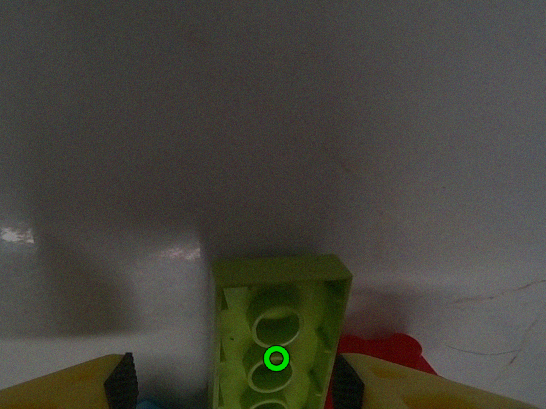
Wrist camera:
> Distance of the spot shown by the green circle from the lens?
4.0 inches
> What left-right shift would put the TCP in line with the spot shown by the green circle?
right: 0.4 inches
